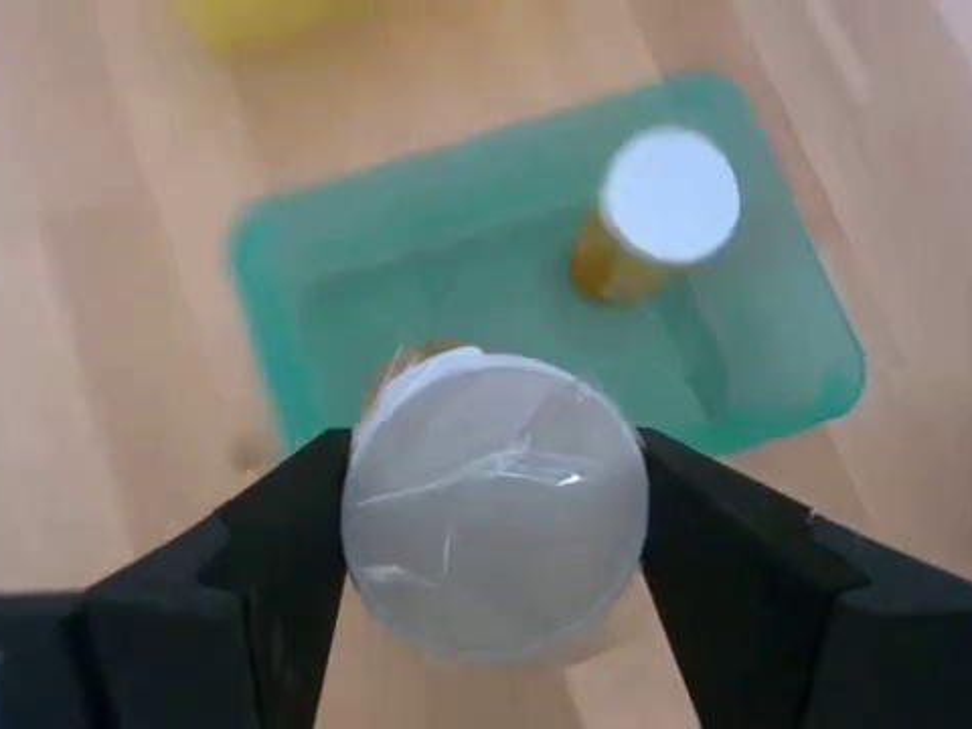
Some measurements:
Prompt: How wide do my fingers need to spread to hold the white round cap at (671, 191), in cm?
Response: 4.5

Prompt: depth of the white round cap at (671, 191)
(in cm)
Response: 22.0

